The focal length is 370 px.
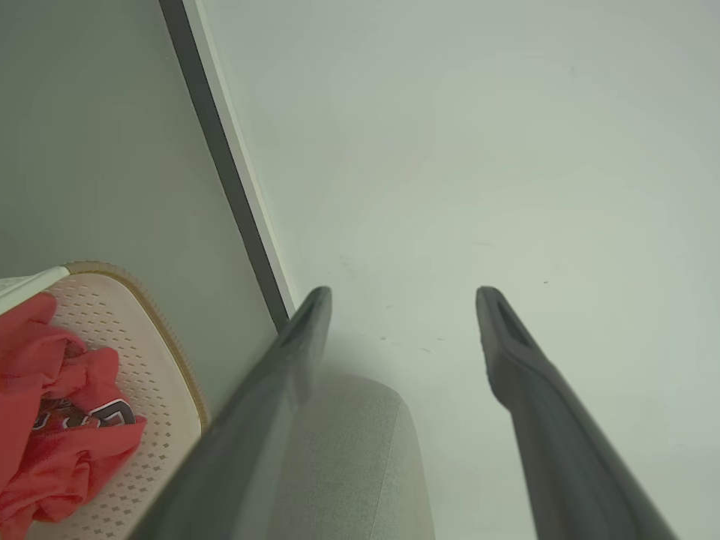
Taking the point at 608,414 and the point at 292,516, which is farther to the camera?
the point at 608,414

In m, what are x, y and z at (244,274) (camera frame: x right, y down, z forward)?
(-0.242, 0.010, 0.799)

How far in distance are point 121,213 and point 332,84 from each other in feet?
1.206

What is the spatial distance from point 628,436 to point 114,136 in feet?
3.852

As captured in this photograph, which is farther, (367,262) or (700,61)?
(367,262)

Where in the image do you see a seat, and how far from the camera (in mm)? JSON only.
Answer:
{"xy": [355, 449], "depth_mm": 621}

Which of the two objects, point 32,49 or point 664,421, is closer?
point 32,49

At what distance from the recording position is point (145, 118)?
0.595 meters

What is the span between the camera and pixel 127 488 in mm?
445

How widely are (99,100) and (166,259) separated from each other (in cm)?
23.7

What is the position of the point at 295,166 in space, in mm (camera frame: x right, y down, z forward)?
(-111, -182, 666)

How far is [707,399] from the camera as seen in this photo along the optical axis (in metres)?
0.672

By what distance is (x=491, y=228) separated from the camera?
0.631 meters

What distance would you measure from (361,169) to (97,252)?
1.320 feet

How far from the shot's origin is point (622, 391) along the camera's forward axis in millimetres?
721

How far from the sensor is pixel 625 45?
463 mm

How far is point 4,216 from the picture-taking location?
41.6 centimetres

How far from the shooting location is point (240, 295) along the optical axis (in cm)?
78.9
